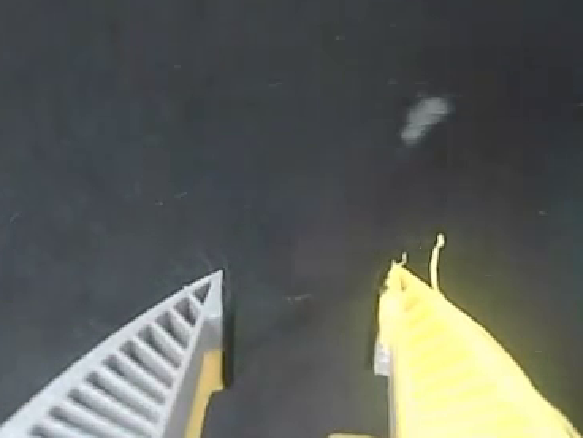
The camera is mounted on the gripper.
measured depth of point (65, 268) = 242 mm
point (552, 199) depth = 215 mm
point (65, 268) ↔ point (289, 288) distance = 75 mm
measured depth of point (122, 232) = 236 mm
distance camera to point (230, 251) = 232 mm
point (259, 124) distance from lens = 225 mm
